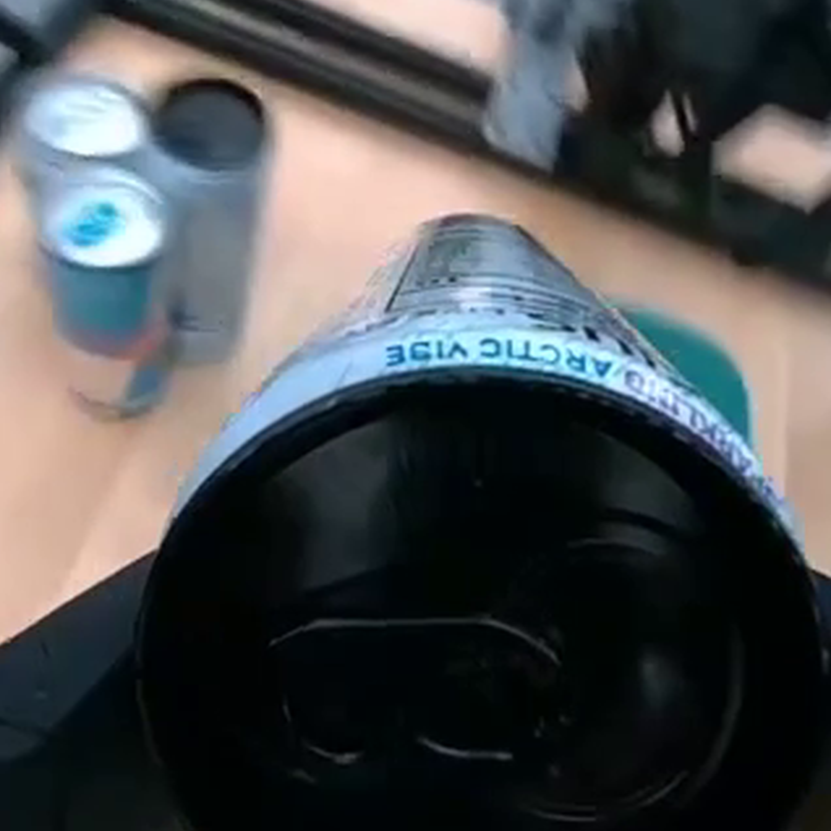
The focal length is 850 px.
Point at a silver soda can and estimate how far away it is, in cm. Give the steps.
Pixel: (105, 215)
Edge pixels: (50, 296), (168, 291)
Size in the image = √((168 - 50)² + (296 - 291)²) = 118 px
Real size ≈ 5.0 cm
Depth = focal length × real size / size in the image = 850 × 5.0 / 118 = 36.0 cm
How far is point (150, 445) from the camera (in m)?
0.448
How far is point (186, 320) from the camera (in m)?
0.439
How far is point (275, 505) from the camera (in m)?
0.069
